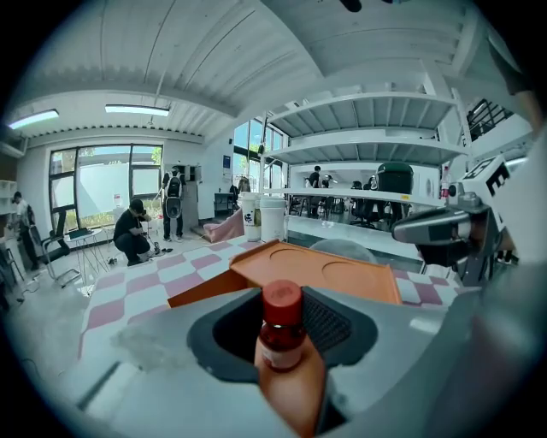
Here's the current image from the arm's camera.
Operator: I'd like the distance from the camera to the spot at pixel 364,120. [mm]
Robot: 981 mm.
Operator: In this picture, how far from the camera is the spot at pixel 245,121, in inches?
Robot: 87.3 in.
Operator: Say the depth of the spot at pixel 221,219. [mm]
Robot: 3718 mm.
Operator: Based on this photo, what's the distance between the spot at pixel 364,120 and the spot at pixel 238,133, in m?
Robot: 4.438 m.
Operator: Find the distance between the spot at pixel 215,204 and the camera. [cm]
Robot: 392.7 cm.
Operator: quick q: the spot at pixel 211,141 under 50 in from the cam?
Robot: No.
